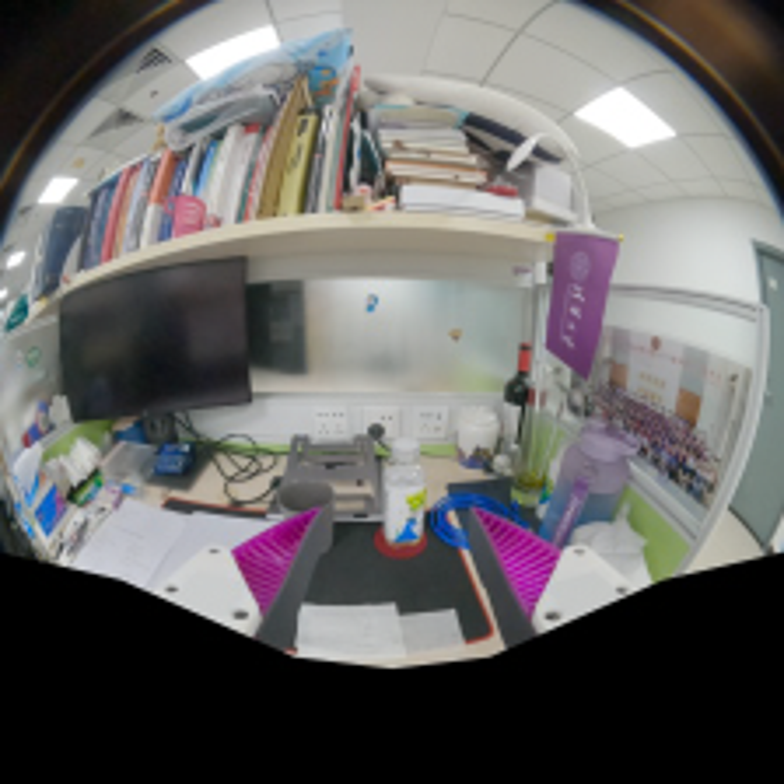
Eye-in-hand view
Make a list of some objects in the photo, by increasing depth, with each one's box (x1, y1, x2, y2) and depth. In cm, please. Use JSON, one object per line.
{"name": "white paper sheet", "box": [294, 602, 406, 662], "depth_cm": 28.1}
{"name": "white paper sheet", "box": [399, 609, 466, 654], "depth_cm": 28.8}
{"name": "purple pennant flag", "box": [546, 234, 620, 378], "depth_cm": 33.7}
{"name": "book", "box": [224, 122, 262, 224], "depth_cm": 37.5}
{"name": "book", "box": [276, 112, 318, 217], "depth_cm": 37.6}
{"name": "black desk mat", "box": [304, 522, 494, 644], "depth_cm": 37.7}
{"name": "white paper sheet", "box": [150, 511, 284, 588], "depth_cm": 41.7}
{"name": "white plastic bottle", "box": [385, 438, 427, 546], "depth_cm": 41.9}
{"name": "blue cable coil", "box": [430, 494, 528, 550], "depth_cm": 54.2}
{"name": "white jar", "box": [458, 406, 500, 469], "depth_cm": 61.4}
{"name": "dark wine bottle", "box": [500, 343, 532, 452], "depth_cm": 64.1}

